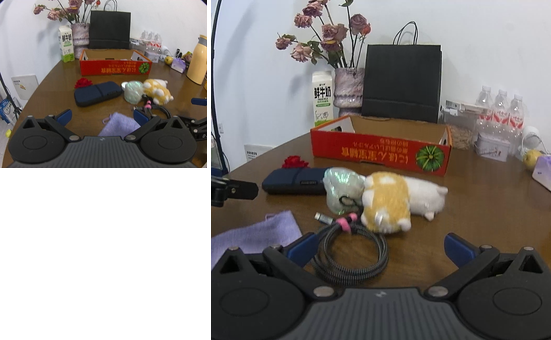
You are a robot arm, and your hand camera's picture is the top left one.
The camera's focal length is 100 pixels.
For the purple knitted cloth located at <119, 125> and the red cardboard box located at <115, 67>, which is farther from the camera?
red cardboard box

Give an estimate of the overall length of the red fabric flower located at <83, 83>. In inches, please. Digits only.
2.1

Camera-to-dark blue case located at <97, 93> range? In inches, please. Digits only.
10.5

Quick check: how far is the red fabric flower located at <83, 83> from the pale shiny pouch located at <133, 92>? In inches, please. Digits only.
6.0

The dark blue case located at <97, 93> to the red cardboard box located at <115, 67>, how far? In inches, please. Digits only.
7.0

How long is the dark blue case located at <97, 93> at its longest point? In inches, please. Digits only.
5.5

